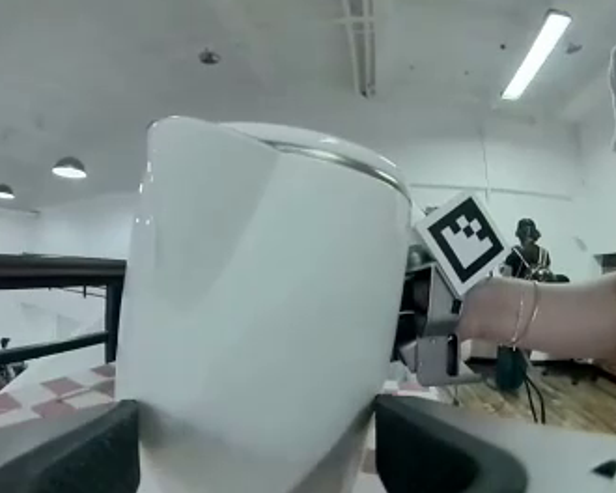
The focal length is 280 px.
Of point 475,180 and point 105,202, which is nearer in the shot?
point 475,180

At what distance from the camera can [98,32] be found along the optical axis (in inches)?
85.63

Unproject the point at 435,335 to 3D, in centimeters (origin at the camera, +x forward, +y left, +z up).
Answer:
(22.7, -11.0, -7.3)

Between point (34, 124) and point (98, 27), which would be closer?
point (98, 27)

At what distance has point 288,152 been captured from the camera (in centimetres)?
6.8

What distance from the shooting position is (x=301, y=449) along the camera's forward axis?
0.226 ft

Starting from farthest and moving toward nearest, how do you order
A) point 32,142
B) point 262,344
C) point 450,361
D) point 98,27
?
1. point 32,142
2. point 98,27
3. point 450,361
4. point 262,344

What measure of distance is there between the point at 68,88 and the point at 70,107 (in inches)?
18.55

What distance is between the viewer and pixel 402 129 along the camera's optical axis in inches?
141.09

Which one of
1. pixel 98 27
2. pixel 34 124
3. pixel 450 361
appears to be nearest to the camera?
pixel 450 361

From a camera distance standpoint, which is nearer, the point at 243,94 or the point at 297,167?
the point at 297,167

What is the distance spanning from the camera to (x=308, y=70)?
338.5 centimetres

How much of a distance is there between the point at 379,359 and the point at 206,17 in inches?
137.52

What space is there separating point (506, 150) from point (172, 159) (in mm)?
4375

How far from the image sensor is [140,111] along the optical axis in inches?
146.25

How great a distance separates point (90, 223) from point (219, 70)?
353.0 cm

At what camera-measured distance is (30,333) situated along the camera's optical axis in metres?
4.08

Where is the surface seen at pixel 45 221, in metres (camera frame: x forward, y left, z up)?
(4.480, 5.533, 0.651)

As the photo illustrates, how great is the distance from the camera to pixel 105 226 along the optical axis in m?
4.16

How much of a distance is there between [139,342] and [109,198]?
5.36 m

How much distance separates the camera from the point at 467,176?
3409 millimetres

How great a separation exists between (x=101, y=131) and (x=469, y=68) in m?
5.49

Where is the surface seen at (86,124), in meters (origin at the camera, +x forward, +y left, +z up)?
(3.629, 3.559, 2.130)
